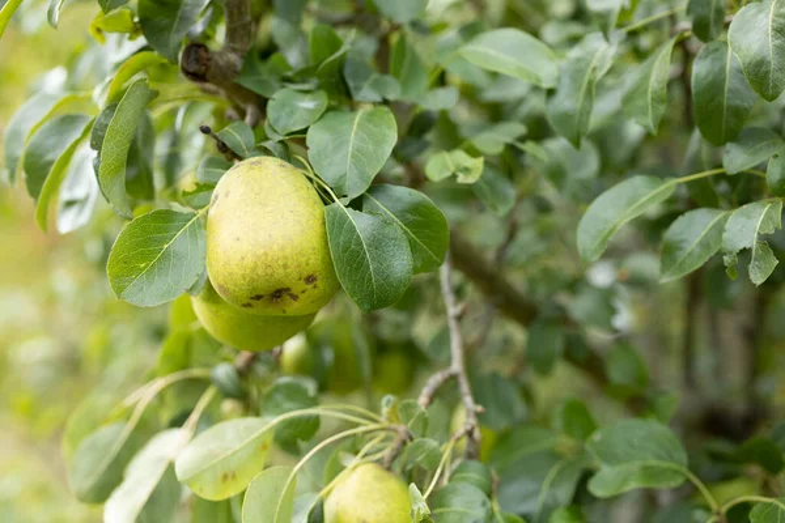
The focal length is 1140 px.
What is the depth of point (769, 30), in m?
0.51
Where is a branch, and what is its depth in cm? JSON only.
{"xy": [461, 362], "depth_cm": 63.8}
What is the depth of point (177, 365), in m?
0.73
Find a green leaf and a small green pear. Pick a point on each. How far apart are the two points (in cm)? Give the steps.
Green leaf: pixel (122, 145), depth: about 52.2 cm
Small green pear: pixel (268, 241), depth: about 49.2 cm
Difference across the image: about 8.3 cm
Depth difference = 52.2 - 49.2 = 3.0 cm
Distance = sqrt(difference across the image^2 + depth difference^2) = sqrt(8.3^2 + 3.0^2) = 8.8 cm
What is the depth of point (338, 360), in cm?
82.8
